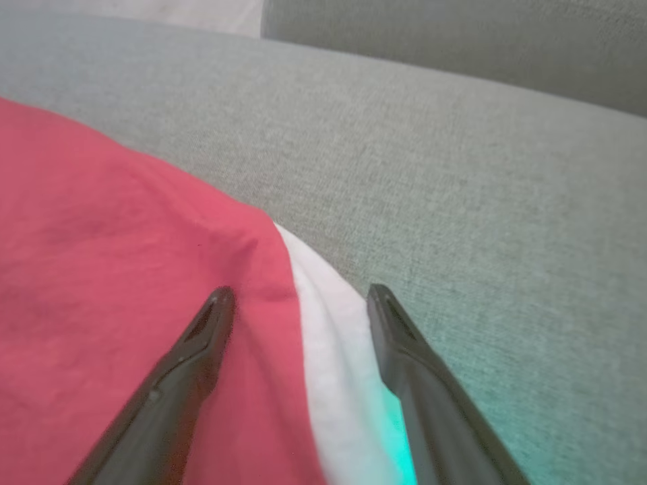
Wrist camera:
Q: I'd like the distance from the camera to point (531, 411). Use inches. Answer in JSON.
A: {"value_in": 3.9}
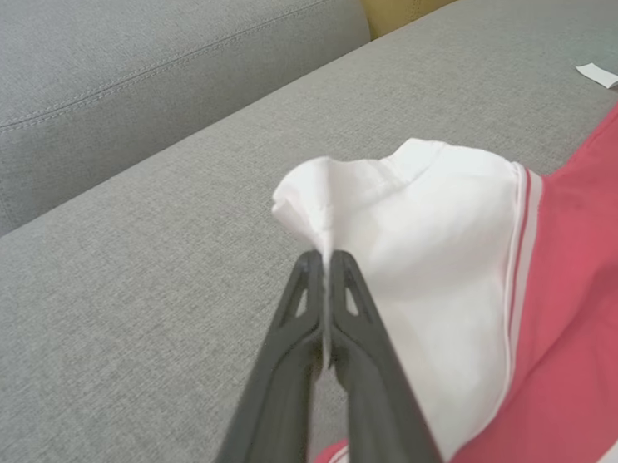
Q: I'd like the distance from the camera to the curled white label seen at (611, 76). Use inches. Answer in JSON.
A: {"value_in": 12.3}
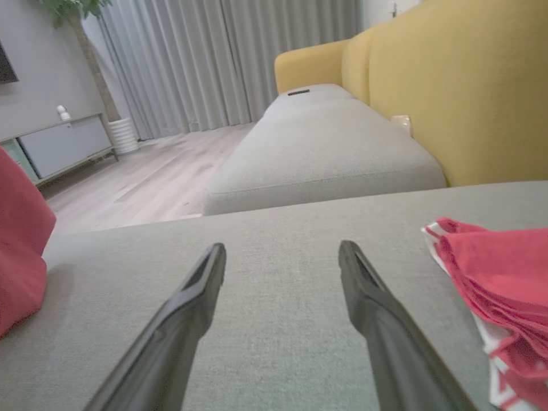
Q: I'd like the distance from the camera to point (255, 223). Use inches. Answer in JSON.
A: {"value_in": 15.1}
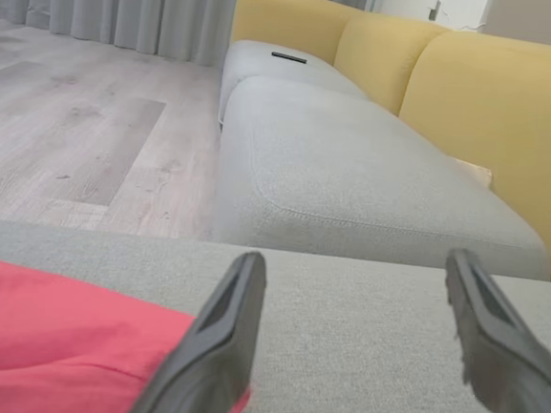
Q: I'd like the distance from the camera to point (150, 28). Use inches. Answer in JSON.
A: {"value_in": 140.9}
